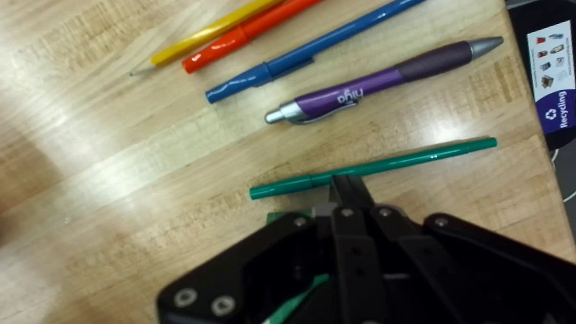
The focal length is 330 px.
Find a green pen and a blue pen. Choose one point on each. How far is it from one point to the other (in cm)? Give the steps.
Green pen: at (387, 164), depth ≈ 20.4 cm
Blue pen: at (310, 50), depth ≈ 18.5 cm
Difference across the image ≈ 8.0 cm
Depth difference = 20.4 - 18.5 = 1.9 cm
Distance = √(difference across the image² + depth difference²) = √(8.0² + 1.9²) = 8.2 cm
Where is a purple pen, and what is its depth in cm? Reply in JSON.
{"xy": [355, 92], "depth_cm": 18.7}
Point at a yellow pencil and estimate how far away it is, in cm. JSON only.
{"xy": [211, 33], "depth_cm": 18.4}
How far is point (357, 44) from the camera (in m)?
0.19
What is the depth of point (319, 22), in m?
0.19
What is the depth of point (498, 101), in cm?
20.0
